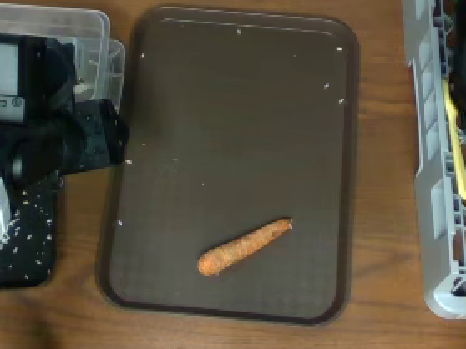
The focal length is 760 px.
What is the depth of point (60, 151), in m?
0.69
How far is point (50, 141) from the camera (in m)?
0.67
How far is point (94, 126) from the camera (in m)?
0.72
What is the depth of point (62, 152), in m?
0.69
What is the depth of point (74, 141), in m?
0.71
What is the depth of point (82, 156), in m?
0.73
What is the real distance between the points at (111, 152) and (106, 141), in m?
0.01
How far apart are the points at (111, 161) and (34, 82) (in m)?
0.12
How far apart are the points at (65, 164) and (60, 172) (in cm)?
3.0
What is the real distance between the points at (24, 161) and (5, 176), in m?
0.03
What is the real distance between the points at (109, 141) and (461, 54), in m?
0.34
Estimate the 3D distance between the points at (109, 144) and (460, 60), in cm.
33.5
